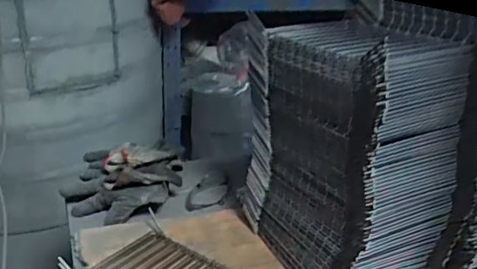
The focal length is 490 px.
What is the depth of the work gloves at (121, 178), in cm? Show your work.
Edges: (59, 193), (181, 164)
Physical size ≈ 26.5 cm
Size in pixels = √((181 - 59)² + (193 - 164)²) = 125 px
Depth = focal length · physical size / size in pixels = 490 · 26.5 / 125 = 103.9 cm
